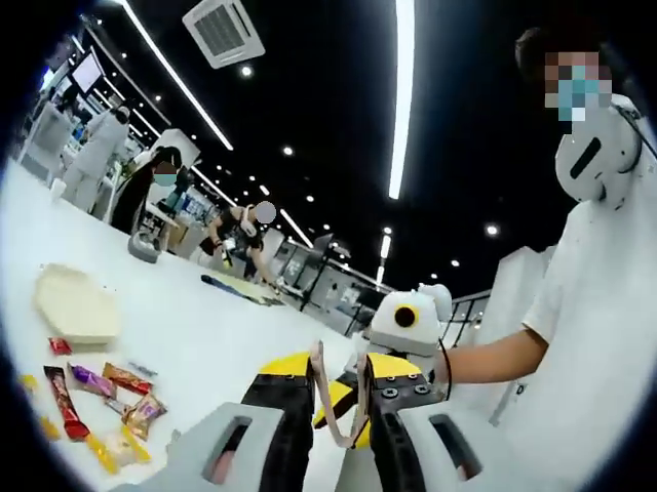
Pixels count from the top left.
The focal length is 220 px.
Question: Looking at this photo, what's the depth of the white table at (205, 328)? Report lengths in m.
Answer: 0.52 m

Question: checking depth order, the spot at (201, 171) or the spot at (487, 328) nearer the camera?
Answer: the spot at (487, 328)

Question: The spot at (149, 272) closer than the spot at (278, 250)? (Y/N)
Answer: Y

Question: Tell me the distance between the camera and the spot at (240, 425). Report lengths in m.
Answer: 0.04 m

Question: Give me the range from the camera to the spot at (203, 100). Report lengths in m.
Answer: 2.63 m

